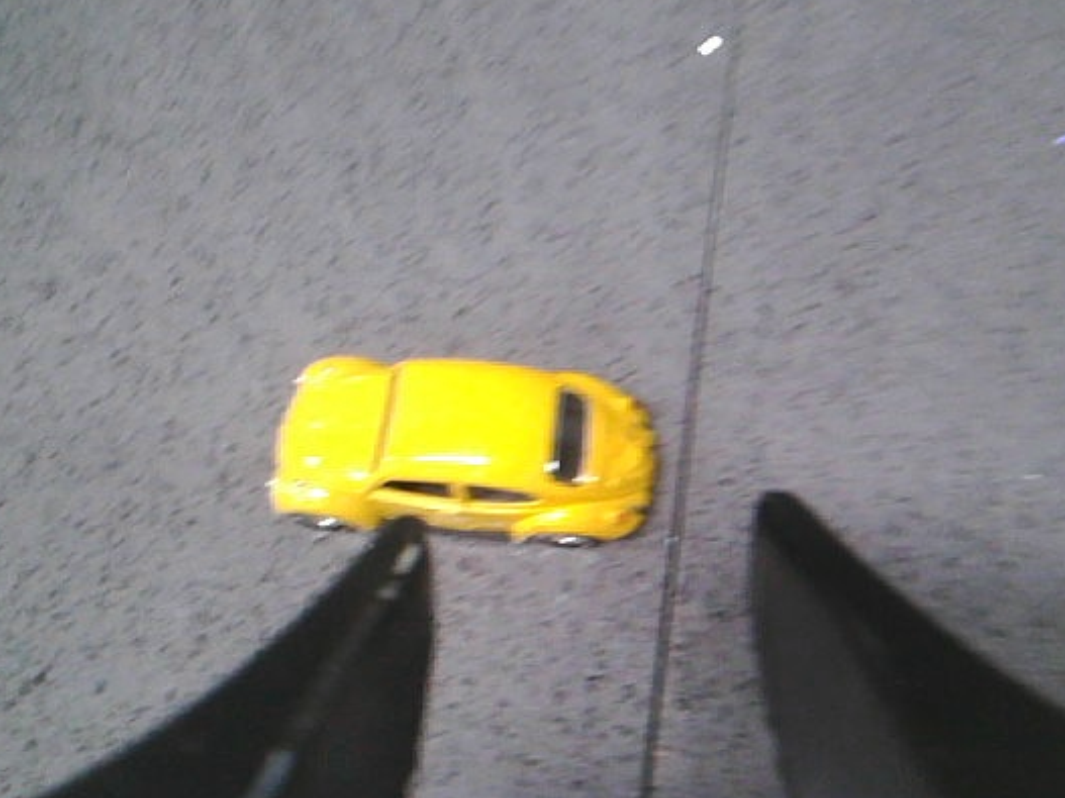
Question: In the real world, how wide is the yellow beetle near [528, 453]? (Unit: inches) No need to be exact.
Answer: Approximately 2 in.

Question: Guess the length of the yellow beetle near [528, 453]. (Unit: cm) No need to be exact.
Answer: Approximately 11 cm.

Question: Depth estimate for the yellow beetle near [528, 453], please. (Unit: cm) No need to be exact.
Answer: Approximately 26 cm.

